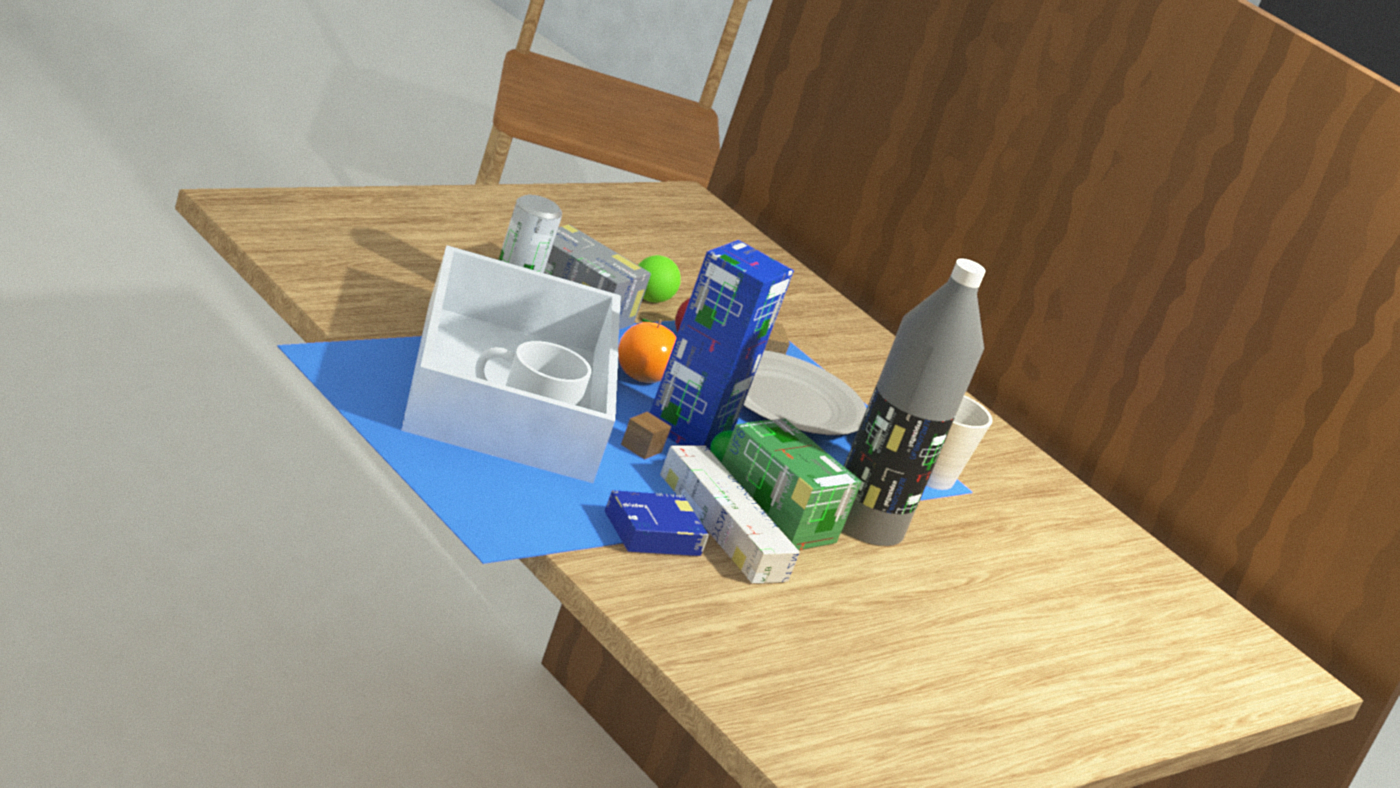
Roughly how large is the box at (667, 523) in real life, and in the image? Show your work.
Actual span ≈ 9.1 cm
Edges: (610, 520), (702, 526)
Span in the image = √((702 - 610)² + (526 - 520)²) = 92 px
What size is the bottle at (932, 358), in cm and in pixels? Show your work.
Actual span ≈ 31.8 cm
Edges: (860, 539), (972, 261)
Span in the image = √((972 - 860)² + (539 - 261)²) = 300 px
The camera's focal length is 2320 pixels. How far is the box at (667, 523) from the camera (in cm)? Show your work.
Distance from the camera = focal length · actual span / span in the image = 2320 · 9.1 / 92 = 229.5 cm
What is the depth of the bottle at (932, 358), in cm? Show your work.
Distance from the camera = focal length · actual span / span in the image = 2320 · 31.8 / 300 = 245.9 cm
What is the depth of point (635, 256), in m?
2.888
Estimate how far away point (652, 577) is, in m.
2.225
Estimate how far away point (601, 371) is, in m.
2.474
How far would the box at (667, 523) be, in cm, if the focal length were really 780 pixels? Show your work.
Distance from the camera = focal length · actual span / span in the image = 780 · 9.1 / 92 = 77.2 cm
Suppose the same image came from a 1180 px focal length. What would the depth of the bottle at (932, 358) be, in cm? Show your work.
Distance from the camera = focal length · actual span / span in the image = 1180 · 31.8 / 300 = 125.1 cm
